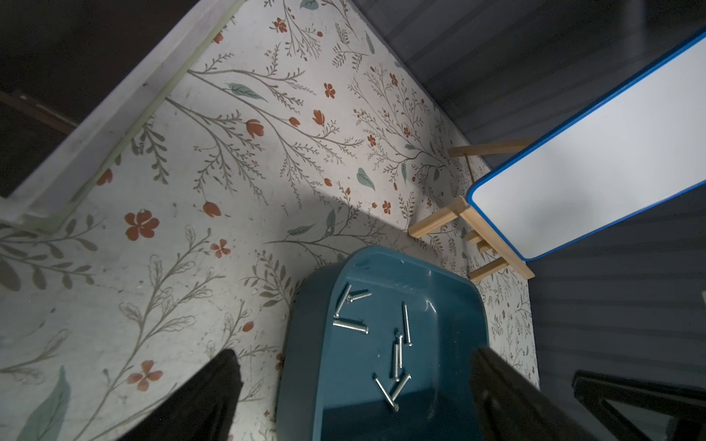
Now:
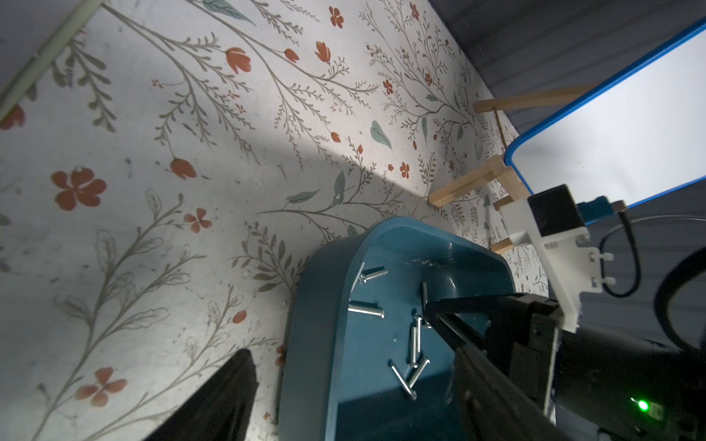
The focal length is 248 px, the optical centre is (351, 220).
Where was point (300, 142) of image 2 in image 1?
[299, 186]
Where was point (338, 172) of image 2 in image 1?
[330, 210]
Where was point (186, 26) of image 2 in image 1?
[219, 107]
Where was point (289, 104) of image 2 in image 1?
[292, 158]
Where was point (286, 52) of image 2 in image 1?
[290, 119]
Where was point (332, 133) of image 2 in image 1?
[325, 179]
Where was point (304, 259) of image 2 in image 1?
[300, 281]
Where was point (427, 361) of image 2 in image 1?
[408, 376]
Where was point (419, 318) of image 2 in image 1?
[401, 336]
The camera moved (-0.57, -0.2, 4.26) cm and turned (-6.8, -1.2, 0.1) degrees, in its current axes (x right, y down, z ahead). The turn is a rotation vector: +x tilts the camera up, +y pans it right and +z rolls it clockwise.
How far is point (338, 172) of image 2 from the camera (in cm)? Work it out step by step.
Same point in image 1: (330, 210)
Lens distortion: small
With the camera's turn undone = (330, 210) rotated by (6.8, 1.2, -0.1) degrees = (335, 180)
Shift in y = 180 - 172 = 8 px, too small to triangulate
Estimated depth ~ 19.6 cm
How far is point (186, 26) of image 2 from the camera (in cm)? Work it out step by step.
Same point in image 1: (219, 107)
Lens distortion: small, but non-square pixels can throw off triangulation
Estimated depth ~ 13.3 cm
